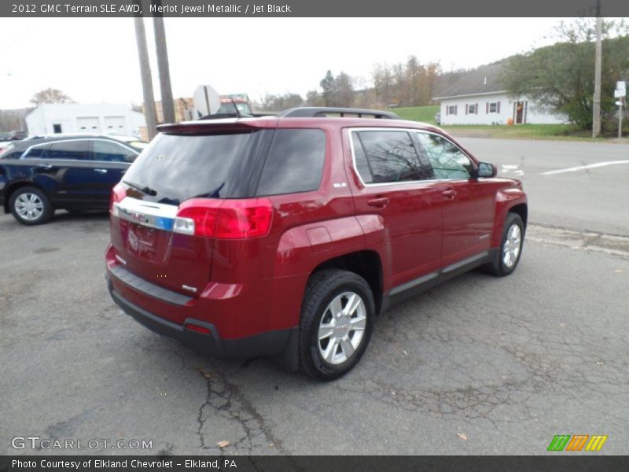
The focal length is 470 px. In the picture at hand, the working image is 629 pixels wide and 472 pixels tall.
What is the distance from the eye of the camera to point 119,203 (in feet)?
11.3

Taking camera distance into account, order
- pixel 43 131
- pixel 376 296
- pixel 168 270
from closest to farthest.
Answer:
pixel 168 270
pixel 376 296
pixel 43 131

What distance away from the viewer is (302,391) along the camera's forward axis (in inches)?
125

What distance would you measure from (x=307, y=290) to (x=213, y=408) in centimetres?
96

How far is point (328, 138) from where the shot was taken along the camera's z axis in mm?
3250

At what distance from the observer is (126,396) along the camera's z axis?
10.2ft

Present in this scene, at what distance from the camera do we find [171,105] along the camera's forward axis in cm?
1145

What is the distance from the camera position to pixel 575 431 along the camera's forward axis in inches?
108

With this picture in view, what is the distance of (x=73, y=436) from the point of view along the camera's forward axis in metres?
2.73

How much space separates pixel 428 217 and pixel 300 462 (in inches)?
87.6

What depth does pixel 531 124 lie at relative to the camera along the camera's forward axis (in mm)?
42031

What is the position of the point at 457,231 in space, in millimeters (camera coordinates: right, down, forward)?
(1337, -40, 4336)

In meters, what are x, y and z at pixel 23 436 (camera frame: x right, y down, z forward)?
(-1.71, 1.18, 2.74)

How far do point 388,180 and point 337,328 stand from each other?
3.93ft

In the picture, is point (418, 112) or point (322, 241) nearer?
point (322, 241)

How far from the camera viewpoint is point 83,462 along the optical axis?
255 centimetres

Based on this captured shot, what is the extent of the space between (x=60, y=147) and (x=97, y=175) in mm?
934

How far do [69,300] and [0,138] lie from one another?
4556cm

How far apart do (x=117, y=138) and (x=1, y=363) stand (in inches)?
268

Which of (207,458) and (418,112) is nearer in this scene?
(207,458)

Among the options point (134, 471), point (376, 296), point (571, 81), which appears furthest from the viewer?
point (571, 81)

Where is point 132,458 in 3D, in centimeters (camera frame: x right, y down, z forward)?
(-100, 122, 256)

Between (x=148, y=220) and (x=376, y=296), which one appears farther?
(x=376, y=296)
